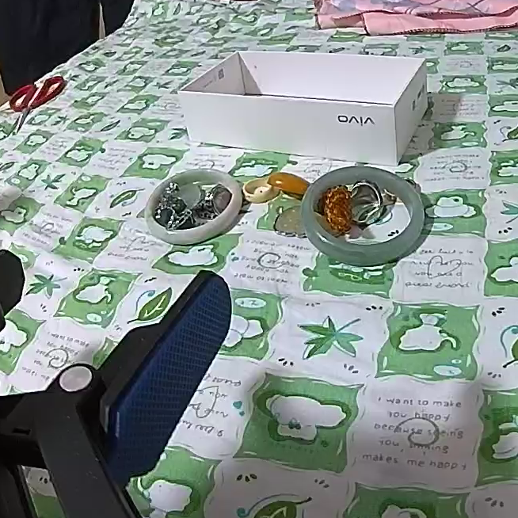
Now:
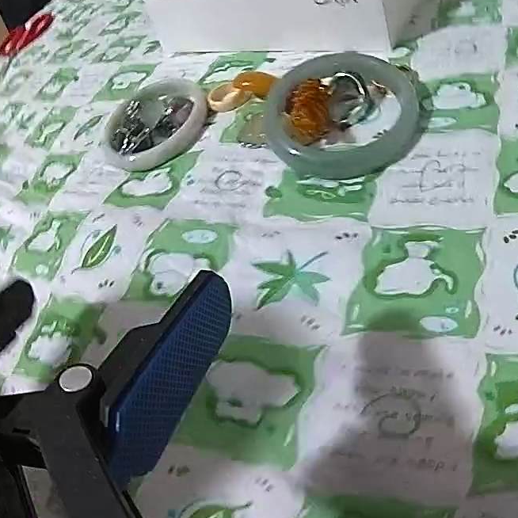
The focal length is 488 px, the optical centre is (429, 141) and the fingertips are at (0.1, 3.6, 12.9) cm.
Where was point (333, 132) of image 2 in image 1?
[354, 228]
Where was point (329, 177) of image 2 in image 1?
[355, 264]
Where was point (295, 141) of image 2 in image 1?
[328, 233]
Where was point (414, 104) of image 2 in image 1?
[421, 212]
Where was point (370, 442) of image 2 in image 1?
[402, 450]
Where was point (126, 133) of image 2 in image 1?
[170, 211]
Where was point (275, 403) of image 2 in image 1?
[327, 425]
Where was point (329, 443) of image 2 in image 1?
[371, 452]
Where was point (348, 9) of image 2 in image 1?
[365, 128]
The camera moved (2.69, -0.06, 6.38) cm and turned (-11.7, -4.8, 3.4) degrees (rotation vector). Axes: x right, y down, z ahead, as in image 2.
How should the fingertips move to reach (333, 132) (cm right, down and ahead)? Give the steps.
Same point in image 1: (354, 228)
Lens distortion: small
With the camera's turn undone = (354, 228) rotated by (11.7, 4.8, -3.4) degrees = (399, 130)
Shift in x = 399 − 333 = 66 px
Pixels from centre = 399 − 429 = -30 px
Depth = (focal length × move right − pixels from centre × move ahead) ÷ shift = (488 × 2.69 − (-30) × 6.38) ÷ 66 = (1312.72 − (-191.4)) ÷ 66 = 1504.12 ÷ 66 = 22.8 cm
Right of the camera = (x − centre x) × depth ÷ focal length = (333 − 429) × 22.8 ÷ 488 = -4.5 cm
Down from the camera = (y − centre y) × depth ÷ focal length = (132 − 141) × 22.8 ÷ 488 = -0.4 cm
From the fingertips = (right, down, depth) − fingertips = (-4.5, -0.4, 22.8) − (0.1, 3.6, 12.9) = (-4.6, -4.0, 9.9) cm
If I closed now, would that point be between the fingertips? no
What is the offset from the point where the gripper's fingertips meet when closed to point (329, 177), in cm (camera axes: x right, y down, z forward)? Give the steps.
Same point in image 1: (355, 264)
Lens distortion: small
With the camera's turn undone = (355, 264) rotated by (11.7, 4.8, -3.4) degrees = (402, 164)
Shift in x = 402 − 329 = 73 px
Pixels from centre = 402 − 429 = -27 px
Depth = (focal length × move right − pixels from centre × move ahead) ÷ shift = (488 × 2.69 − (-27) × 6.38) ÷ 73 = (1312.72 − (-172.26)) ÷ 73 = 1484.98 ÷ 73 = 20.3 cm
Right of the camera = (x − centre x) × depth ÷ focal length = (329 − 429) × 20.3 ÷ 488 = -4.2 cm
Down from the camera = (y − centre y) × depth ÷ focal length = (177 − 141) × 20.3 ÷ 488 = 1.5 cm
From the fingertips = (right, down, depth) − fingertips = (-4.2, 1.5, 20.3) − (0.1, 3.6, 12.9) = (-4.3, -2.1, 7.4) cm
If I closed now, would that point be between the fingertips? no
